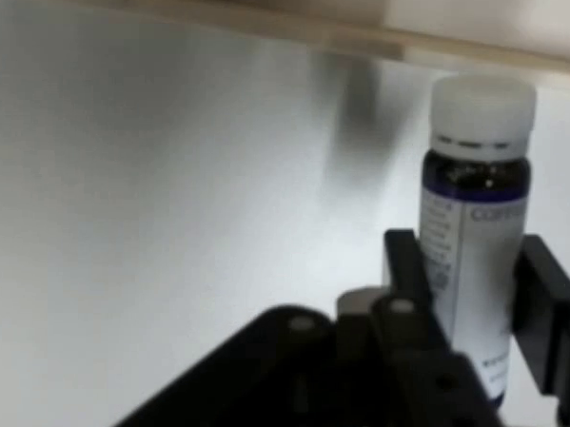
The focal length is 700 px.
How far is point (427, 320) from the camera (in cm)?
12.4
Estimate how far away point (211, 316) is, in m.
0.27
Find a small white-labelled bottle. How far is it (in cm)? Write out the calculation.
Pixel: (482, 106)
Edge pixels: (419, 231), (520, 243)
Span in pixels = √((520 - 419)² + (243 - 231)²) = 102 px
Actual span ≈ 2.3 cm
Distance = focal length × actual span / span in pixels = 700 × 2.3 / 102 = 15.8 cm
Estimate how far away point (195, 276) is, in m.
0.27
